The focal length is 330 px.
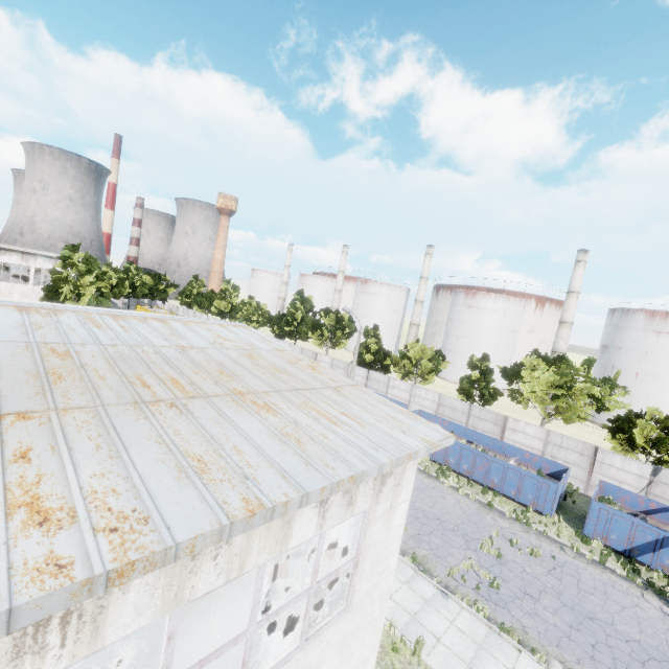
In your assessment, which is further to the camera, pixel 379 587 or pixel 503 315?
pixel 503 315

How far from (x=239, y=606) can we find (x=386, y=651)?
504 cm

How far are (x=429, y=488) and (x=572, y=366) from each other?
1784 centimetres

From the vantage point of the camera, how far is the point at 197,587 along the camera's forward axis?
140 inches

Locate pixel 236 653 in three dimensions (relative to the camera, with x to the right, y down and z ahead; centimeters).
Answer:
(-229, 747, 783)

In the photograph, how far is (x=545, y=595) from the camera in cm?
1402

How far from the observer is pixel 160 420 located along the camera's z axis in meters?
4.62

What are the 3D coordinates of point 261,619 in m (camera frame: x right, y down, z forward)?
(-0.98, 3.85, 4.52)

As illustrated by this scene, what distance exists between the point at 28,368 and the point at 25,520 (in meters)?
3.39

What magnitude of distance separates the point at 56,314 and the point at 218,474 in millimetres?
7075

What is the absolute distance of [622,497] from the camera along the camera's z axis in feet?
68.7

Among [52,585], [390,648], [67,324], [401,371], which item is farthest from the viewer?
[401,371]

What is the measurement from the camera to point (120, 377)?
5.59 meters

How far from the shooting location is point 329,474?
443cm

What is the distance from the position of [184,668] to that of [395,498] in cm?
398

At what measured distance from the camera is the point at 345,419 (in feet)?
20.7

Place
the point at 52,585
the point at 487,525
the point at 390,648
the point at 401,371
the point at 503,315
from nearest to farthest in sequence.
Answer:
the point at 52,585 → the point at 390,648 → the point at 487,525 → the point at 401,371 → the point at 503,315

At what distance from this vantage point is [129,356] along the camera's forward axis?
21.6ft

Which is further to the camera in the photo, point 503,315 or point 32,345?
point 503,315

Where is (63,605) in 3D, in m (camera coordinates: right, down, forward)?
(-1.87, 1.87, 2.30)

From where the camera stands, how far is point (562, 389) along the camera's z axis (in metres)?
27.6

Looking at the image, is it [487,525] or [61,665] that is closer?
[61,665]

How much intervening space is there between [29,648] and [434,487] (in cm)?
2209
